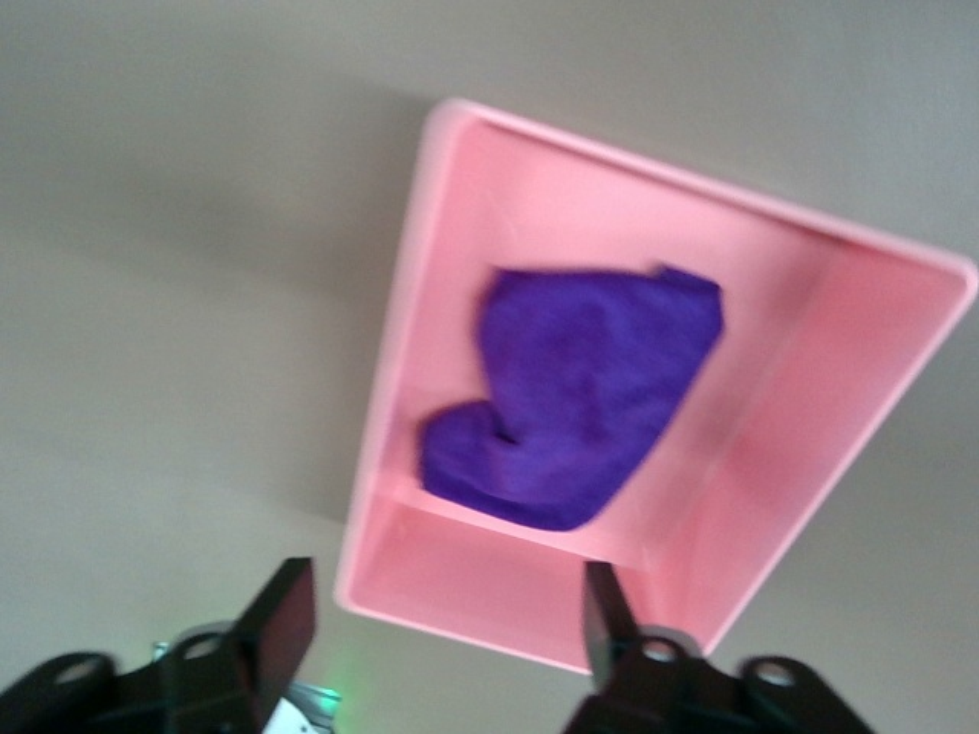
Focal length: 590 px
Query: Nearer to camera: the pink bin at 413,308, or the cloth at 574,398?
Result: pink bin
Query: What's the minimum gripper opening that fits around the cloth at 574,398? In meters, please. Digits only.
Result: 0.14
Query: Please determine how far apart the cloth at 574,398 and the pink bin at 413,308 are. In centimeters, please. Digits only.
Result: 13
